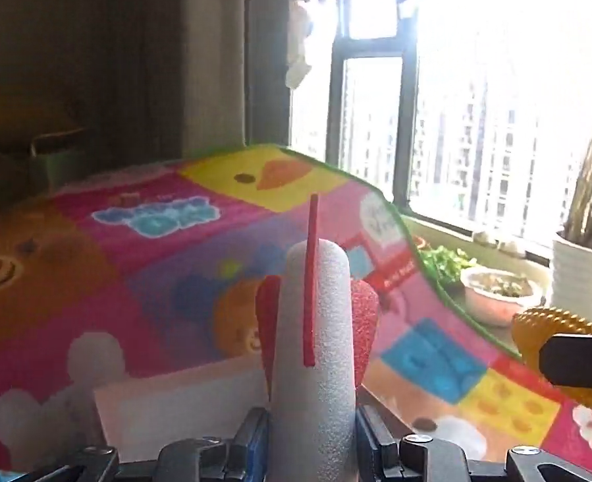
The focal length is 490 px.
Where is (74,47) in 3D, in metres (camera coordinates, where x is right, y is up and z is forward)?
(-0.537, 0.486, 1.056)

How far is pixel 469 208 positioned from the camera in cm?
243.6

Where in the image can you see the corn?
[533, 331]

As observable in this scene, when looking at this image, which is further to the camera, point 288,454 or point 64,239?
point 64,239

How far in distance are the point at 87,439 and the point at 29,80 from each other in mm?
981

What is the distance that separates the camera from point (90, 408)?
1.190 feet

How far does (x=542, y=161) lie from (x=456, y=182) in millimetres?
640

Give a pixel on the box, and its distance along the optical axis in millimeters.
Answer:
[176,411], 354 millimeters

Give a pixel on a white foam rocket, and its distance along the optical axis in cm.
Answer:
[313, 365], 14.3 cm

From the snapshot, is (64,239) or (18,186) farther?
(18,186)

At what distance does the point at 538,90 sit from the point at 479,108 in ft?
1.276

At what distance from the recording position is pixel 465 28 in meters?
2.118

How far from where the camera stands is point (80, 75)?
108.2 centimetres

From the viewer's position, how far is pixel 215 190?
0.604 metres

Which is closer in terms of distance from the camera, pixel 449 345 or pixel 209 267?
pixel 209 267

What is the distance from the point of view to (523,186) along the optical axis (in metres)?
2.008

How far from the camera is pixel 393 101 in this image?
2.845 m

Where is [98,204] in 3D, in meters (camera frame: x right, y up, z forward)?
(-0.217, 0.044, 0.514)

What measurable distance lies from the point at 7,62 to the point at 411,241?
1007mm

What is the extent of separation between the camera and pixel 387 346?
20.57 inches
